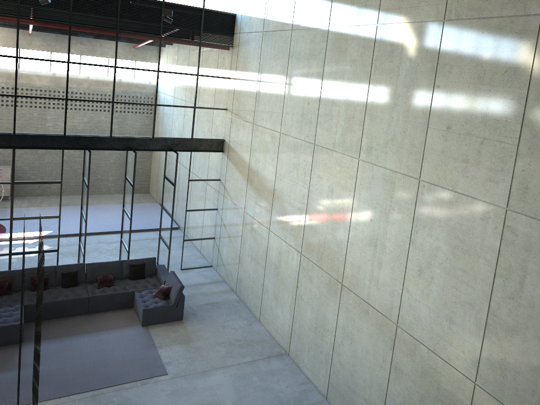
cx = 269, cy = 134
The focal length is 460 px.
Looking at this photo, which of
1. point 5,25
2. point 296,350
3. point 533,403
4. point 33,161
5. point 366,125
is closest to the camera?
point 533,403

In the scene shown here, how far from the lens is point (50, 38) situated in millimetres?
10803

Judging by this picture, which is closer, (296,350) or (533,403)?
(533,403)

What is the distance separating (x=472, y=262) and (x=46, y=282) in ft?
30.0

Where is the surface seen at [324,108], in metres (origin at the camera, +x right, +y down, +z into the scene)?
(1.05, -0.50, 8.93)

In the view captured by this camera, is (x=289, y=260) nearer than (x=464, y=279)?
No

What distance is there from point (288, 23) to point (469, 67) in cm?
501

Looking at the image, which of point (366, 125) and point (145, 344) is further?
point (145, 344)

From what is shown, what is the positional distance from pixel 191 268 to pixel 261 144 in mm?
4785

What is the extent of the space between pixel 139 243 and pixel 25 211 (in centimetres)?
440

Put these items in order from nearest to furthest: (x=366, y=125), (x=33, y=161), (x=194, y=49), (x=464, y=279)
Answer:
(x=464, y=279), (x=366, y=125), (x=33, y=161), (x=194, y=49)

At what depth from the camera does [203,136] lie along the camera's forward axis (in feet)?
42.6

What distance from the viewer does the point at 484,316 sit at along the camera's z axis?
5756 millimetres

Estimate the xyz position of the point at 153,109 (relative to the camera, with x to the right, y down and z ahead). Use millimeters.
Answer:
(-3067, -672, 12205)

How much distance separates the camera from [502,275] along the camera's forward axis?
556 centimetres

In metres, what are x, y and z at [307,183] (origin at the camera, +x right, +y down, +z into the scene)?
(0.75, 0.99, 9.39)

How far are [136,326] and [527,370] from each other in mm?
7880

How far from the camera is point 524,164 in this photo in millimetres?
5360

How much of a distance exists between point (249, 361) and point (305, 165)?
416 centimetres

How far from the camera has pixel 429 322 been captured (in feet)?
21.4

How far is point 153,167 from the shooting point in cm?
2018

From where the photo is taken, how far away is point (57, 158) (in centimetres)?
1131

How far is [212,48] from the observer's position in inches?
499
